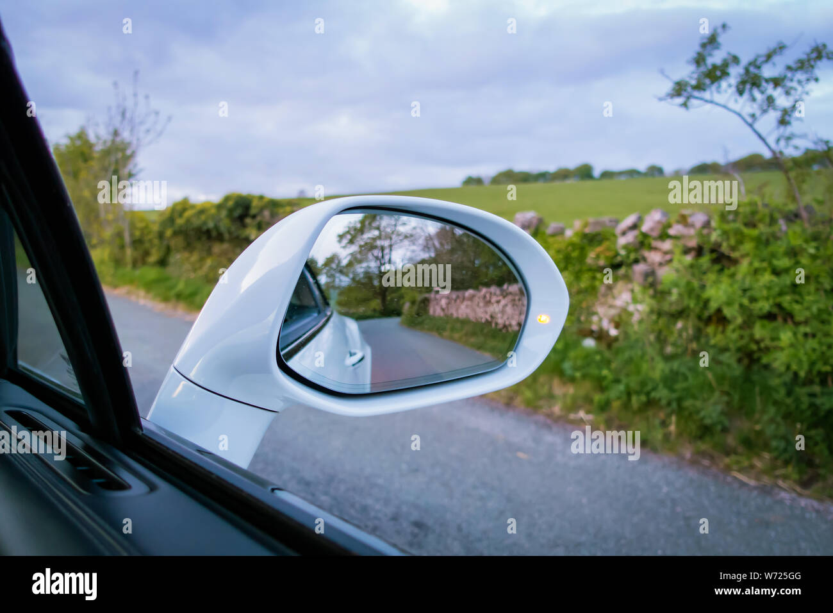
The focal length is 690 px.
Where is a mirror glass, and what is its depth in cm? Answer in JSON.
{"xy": [400, 305], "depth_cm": 42.5}
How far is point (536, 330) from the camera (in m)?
0.504
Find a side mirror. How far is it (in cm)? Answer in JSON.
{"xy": [361, 319], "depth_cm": 42.1}
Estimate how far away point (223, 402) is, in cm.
40.5
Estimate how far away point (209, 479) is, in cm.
35.7
